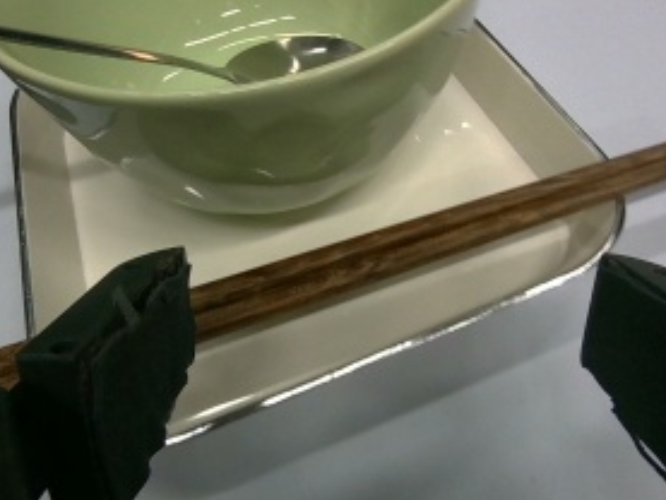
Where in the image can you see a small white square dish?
(503, 157)

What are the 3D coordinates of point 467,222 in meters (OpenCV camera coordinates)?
(0.032, -0.006, 0.122)

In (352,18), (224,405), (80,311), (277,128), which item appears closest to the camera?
(80,311)

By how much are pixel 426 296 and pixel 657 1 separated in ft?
0.521

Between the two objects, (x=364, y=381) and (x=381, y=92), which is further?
(x=364, y=381)

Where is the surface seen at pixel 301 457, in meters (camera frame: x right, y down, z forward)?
(-0.007, 0.047, 0.117)

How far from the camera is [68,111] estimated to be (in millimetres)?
101

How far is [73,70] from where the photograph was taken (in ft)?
0.463

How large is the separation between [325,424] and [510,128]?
0.105 m

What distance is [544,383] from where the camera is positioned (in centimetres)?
12.2

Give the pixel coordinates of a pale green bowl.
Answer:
(241,109)

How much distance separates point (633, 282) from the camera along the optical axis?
7.7 centimetres

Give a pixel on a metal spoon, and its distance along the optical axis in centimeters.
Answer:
(289, 56), 16.5 centimeters

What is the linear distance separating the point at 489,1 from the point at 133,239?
6.39 inches

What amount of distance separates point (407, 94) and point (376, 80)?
0.052 feet

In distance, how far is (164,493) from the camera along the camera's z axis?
115 millimetres

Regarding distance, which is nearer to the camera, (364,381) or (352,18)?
(364,381)

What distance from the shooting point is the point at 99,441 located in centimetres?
6.5

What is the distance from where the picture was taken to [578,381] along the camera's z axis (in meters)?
0.122

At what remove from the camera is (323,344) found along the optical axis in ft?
0.432
